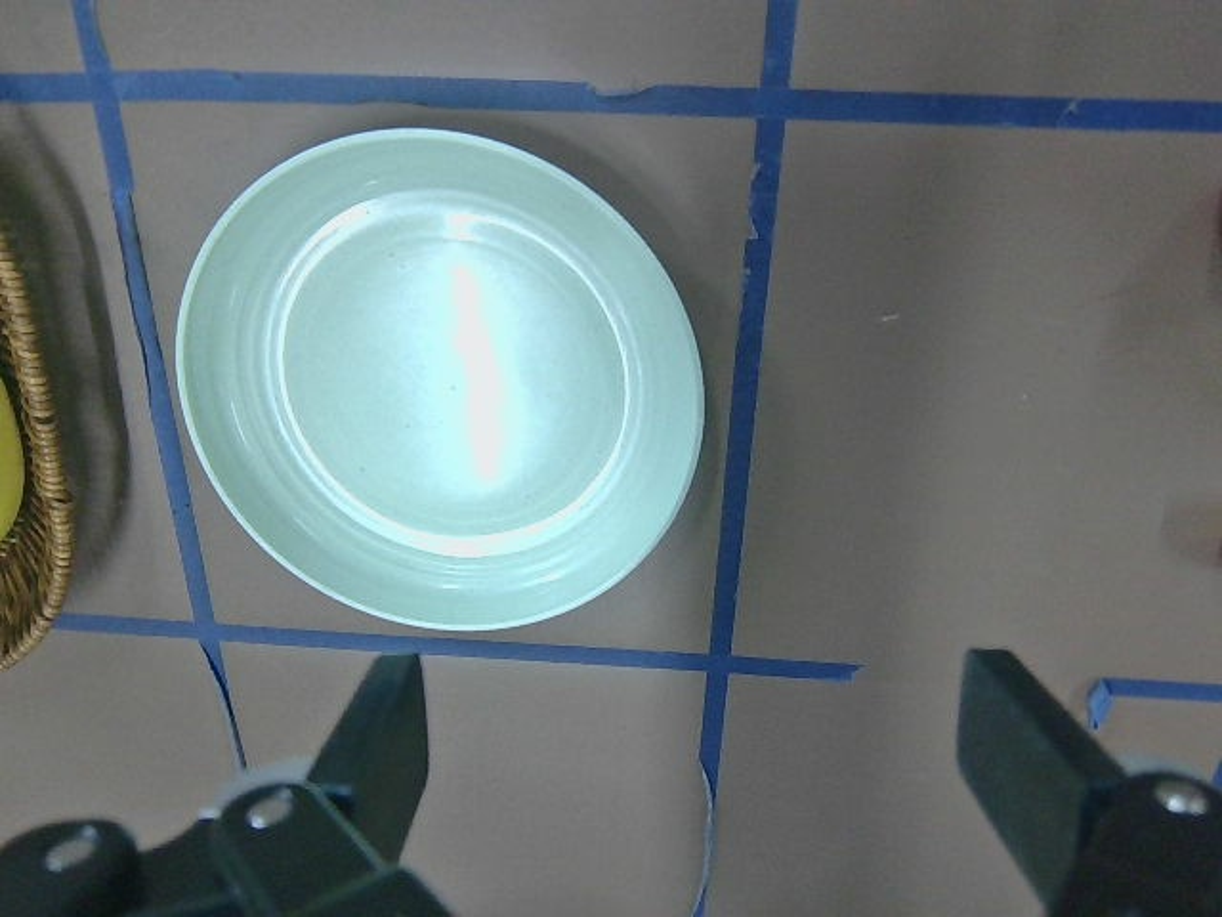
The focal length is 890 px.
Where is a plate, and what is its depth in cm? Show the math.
Location: (443, 392)
Edges: (196, 258), (680, 500)
Span in pixels = sqrt((680 - 196)^2 + (500 - 258)^2) = 541 px
Real span ≈ 19.5 cm
Distance from the camera = focal length * real span / span in pixels = 890 * 19.5 / 541 = 32.1 cm
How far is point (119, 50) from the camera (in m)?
0.31
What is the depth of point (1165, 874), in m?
0.09
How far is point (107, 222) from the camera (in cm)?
33.7
